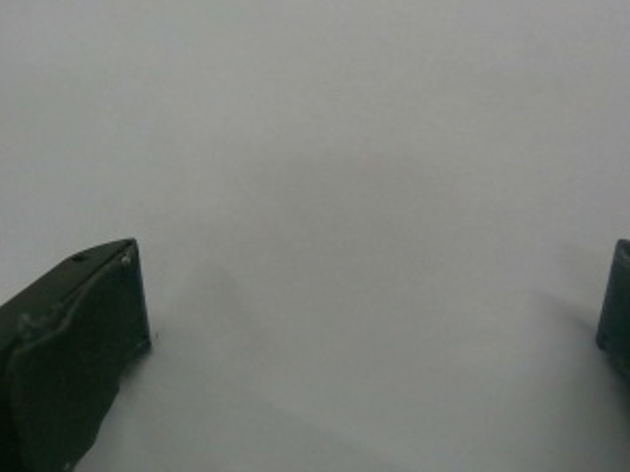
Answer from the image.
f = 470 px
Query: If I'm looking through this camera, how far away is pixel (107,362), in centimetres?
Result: roughly 7.3 centimetres
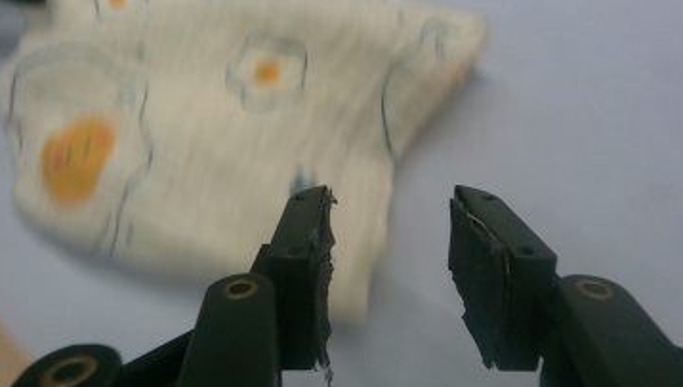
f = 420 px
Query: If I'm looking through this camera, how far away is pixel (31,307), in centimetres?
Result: roughly 17.3 centimetres
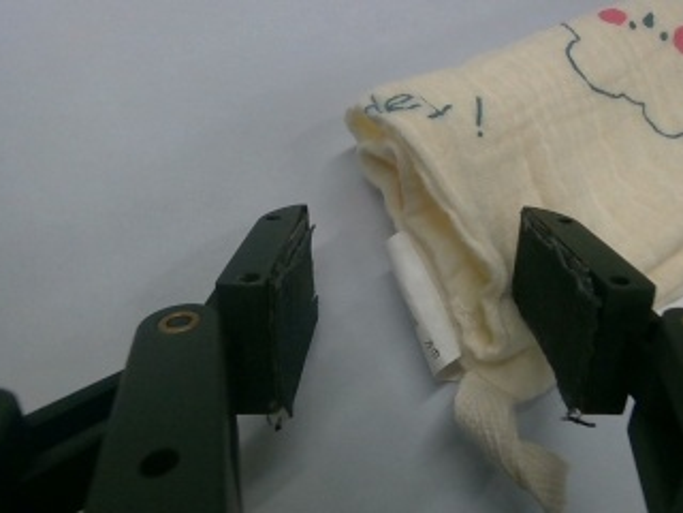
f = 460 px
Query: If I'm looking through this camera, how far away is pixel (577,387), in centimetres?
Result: roughly 7.3 centimetres
